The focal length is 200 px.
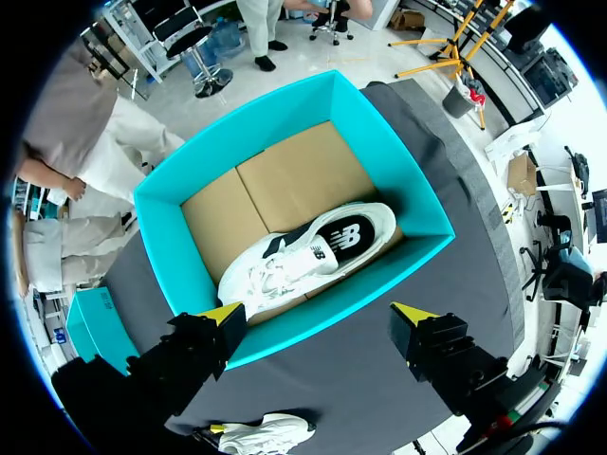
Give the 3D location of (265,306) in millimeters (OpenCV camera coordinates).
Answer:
(-77, 106, 266)

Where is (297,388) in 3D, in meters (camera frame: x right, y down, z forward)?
(-0.045, 0.329, 0.327)

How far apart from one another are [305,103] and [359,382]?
1.792 ft

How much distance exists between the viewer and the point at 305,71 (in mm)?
1226

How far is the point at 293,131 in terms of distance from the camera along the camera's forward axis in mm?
340

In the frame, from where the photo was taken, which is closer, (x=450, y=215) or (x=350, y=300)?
(x=350, y=300)

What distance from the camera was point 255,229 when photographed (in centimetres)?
34.1

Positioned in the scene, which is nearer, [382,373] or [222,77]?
[382,373]

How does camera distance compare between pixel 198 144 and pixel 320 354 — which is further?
pixel 320 354

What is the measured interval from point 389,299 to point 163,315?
494mm

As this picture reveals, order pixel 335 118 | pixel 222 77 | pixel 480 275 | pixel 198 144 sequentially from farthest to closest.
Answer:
1. pixel 222 77
2. pixel 480 275
3. pixel 335 118
4. pixel 198 144

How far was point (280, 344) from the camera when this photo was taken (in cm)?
20.1

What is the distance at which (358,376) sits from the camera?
1.095 ft

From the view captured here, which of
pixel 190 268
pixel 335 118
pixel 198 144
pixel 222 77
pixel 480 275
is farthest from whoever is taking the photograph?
pixel 222 77

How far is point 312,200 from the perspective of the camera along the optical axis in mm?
348

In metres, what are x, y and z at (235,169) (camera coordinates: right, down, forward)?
(-0.159, -0.123, 0.345)

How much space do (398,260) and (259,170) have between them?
0.286 m

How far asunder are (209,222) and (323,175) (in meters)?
0.233

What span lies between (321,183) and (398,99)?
308 mm

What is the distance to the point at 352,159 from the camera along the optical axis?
356mm

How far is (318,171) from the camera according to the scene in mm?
352

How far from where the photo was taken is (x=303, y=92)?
9.71 inches

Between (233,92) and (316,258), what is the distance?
164.9cm
